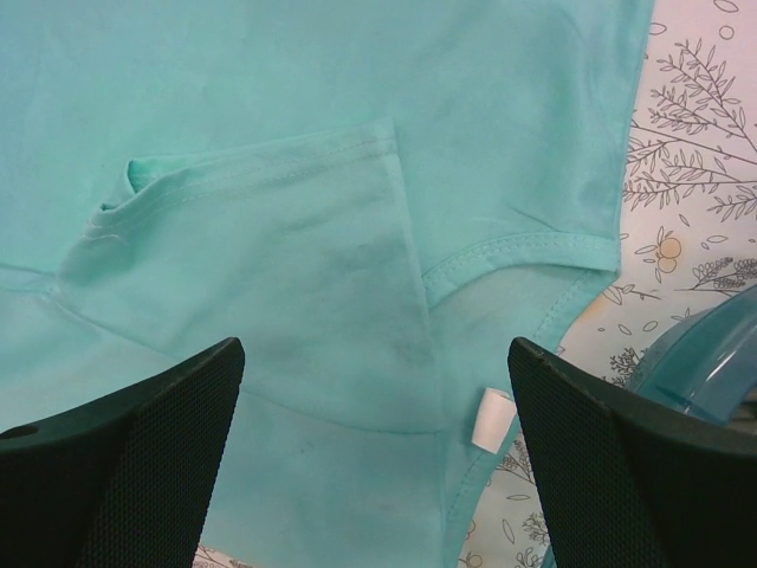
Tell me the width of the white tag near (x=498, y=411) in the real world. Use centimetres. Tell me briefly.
Maybe 1.5 centimetres.
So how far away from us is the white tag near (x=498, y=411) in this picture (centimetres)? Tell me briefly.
It's about 21.3 centimetres away.
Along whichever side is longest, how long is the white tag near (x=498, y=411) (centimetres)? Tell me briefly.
It comes to about 2.7 centimetres.
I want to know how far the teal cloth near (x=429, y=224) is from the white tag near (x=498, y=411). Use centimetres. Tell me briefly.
The distance is about 9.2 centimetres.
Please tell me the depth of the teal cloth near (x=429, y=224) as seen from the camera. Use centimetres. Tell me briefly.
Roughly 21.5 centimetres.
